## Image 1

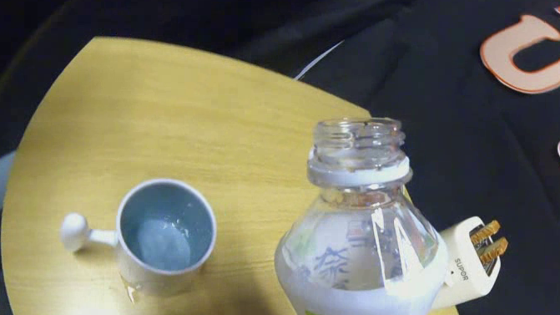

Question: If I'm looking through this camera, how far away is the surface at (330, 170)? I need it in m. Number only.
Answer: 0.076

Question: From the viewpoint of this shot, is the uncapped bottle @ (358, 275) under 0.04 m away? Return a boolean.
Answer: false

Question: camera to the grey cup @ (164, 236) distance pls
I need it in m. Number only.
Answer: 0.244

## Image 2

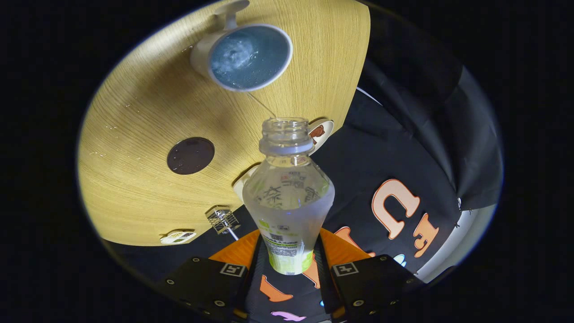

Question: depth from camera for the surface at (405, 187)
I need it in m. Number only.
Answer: 0.590

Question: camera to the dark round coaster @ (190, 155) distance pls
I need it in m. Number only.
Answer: 0.244

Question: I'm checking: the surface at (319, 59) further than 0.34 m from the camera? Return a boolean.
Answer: false

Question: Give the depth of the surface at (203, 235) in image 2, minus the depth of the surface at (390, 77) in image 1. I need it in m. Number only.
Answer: -0.222

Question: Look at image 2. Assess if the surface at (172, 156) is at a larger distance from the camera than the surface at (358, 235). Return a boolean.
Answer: false

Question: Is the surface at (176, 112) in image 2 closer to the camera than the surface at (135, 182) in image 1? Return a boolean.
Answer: true

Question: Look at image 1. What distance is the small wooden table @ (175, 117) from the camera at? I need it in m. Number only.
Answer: 0.357

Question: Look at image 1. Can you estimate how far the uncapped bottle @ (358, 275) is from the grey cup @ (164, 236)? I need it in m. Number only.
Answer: 0.229

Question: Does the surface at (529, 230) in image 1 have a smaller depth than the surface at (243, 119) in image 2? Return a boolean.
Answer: false

